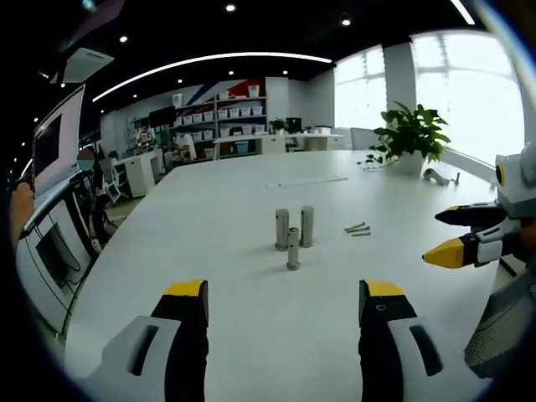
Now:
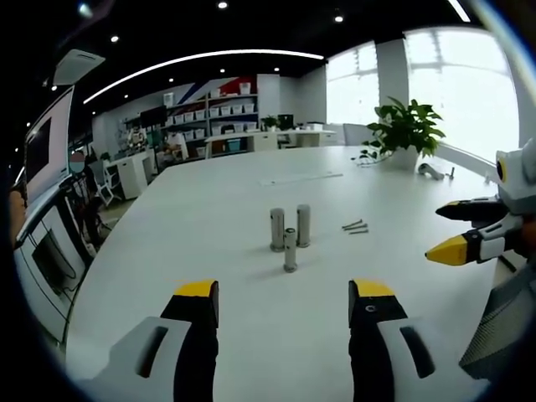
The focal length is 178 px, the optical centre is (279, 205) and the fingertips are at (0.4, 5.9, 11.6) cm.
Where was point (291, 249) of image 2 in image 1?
[294, 247]
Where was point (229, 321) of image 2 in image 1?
[231, 316]
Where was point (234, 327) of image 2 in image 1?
[236, 321]
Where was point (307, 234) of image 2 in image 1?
[310, 235]
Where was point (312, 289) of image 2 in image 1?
[314, 287]
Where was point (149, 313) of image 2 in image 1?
[142, 312]
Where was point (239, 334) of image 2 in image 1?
[240, 331]
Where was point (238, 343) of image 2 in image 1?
[238, 341]
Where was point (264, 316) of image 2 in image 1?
[266, 311]
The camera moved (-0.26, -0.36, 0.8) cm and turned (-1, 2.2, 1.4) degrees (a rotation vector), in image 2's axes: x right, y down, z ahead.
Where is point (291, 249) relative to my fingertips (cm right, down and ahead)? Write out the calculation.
Match in image 1: (294, 247)
Lens distortion: small
Corrected for the turn = (294, 247) rotated by (1, -2.2, -1.4) degrees = (288, 243)
Shift in y = 243 - 249 = -6 px, too small to triangulate
Depth by eye ~ 21.1 cm
Right of the camera = (x - centre x) * depth / focal length = (291 - 279) * 21.1 / 178 = 1.4 cm
Down from the camera = (y - centre y) * depth / focal length = (249 - 205) * 21.1 / 178 = 5.2 cm
Offset = (right, down, depth) - fingertips = (1.4, 5.2, 21.1) - (0.4, 5.9, 11.6) = (1.0, -0.7, 9.5) cm
If I closed now, would that point be between the fingertips? no
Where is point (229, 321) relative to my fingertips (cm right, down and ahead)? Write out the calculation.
Match in image 1: (231, 316)
Lens distortion: too large to triangulate
Depth by eye ~ 15.5 cm
Right of the camera ~ -5.4 cm
Down from the camera ~ 12.4 cm
Offset = (right, down, depth) - fingertips = (-5.4, 12.4, 15.5) - (0.4, 5.9, 11.6) = (-5.8, 6.5, 3.9) cm
If I closed now, would that point be between the fingertips? no
